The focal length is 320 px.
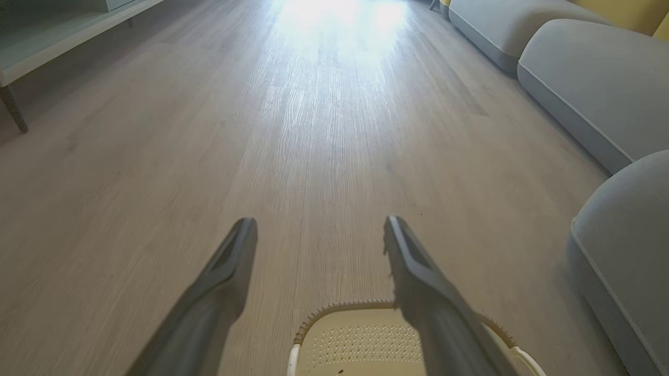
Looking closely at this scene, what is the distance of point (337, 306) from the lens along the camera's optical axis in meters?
0.423

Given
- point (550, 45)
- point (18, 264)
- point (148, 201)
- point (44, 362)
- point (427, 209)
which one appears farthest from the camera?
point (550, 45)

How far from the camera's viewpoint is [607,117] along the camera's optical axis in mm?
1055

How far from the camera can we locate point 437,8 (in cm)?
284.6

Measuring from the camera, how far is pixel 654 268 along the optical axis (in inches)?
19.08

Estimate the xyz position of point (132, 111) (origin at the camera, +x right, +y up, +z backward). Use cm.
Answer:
(-65.2, 24.8, -100.3)

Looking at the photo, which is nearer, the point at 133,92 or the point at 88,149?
the point at 88,149

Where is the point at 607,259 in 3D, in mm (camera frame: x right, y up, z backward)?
(490, -128, -564)

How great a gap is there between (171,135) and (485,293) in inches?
36.11

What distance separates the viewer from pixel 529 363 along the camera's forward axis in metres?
0.387

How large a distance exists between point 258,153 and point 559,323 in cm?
81.8

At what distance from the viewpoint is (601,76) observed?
1.097m

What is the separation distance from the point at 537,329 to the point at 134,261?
0.794 meters

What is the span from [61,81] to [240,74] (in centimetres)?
63.0

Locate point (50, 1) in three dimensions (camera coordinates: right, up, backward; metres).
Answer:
(-1.008, 0.664, -1.066)

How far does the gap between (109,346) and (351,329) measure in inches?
15.33

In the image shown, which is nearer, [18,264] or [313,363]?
[313,363]

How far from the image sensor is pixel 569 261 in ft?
2.204

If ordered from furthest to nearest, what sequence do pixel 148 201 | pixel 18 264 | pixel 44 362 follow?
pixel 148 201 → pixel 18 264 → pixel 44 362

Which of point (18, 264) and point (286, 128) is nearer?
point (18, 264)

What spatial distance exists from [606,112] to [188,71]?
60.40 inches

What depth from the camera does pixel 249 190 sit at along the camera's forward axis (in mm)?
802

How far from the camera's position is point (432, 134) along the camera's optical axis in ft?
3.722
